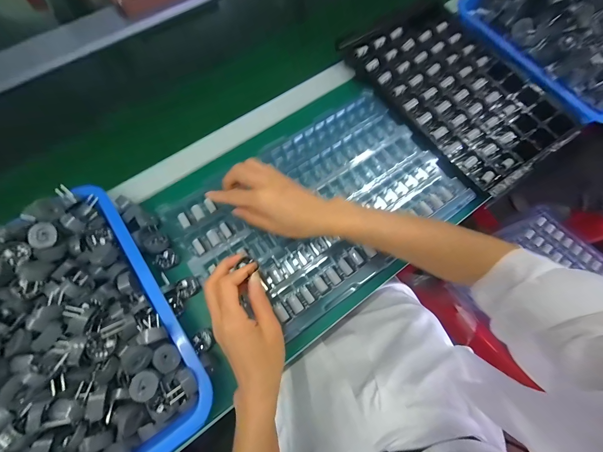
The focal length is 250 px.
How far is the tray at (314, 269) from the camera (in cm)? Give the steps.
Endpoints: (199, 281), (406, 127)
Real size: about 35.4 cm
Size in the image = sqrt((406 - 199)^2 + (281 - 127)^2) = 258 px
Distance = focal length * real size / size in the image = 250 * 35.4 / 258 = 34.3 cm
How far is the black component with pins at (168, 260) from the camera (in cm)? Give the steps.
Endpoints: (157, 265), (177, 254)
Real size: about 3.0 cm
Size in the image = sqrt((177 - 157)^2 + (265 - 254)^2) = 23 px
Distance = focal length * real size / size in the image = 250 * 3.0 / 23 = 32.6 cm
